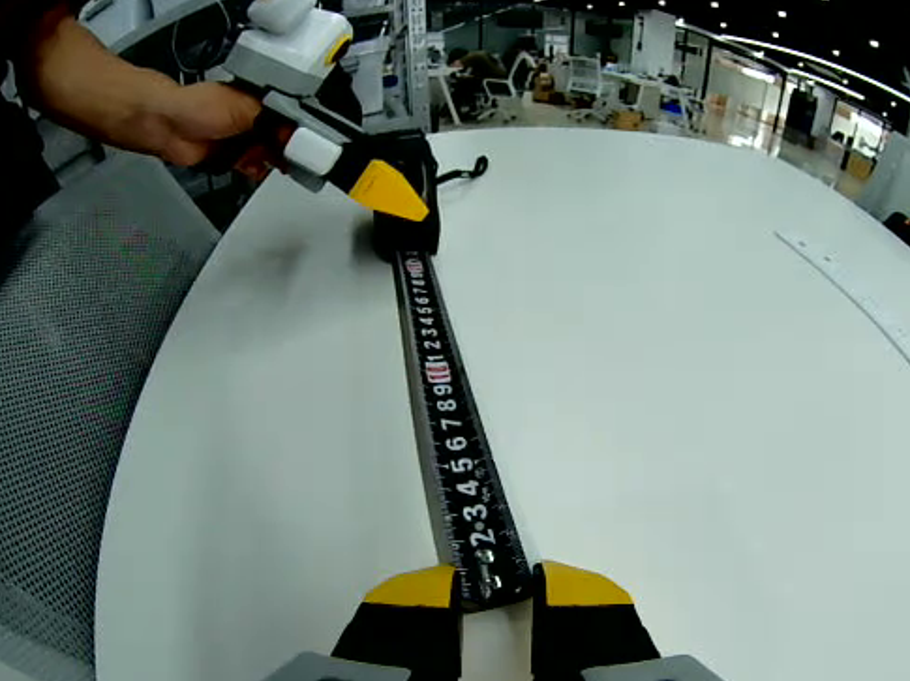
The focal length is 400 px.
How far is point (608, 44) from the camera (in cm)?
409.7
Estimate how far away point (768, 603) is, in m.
0.102
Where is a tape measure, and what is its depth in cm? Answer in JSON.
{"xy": [466, 492], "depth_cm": 13.3}
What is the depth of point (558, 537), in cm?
13.1
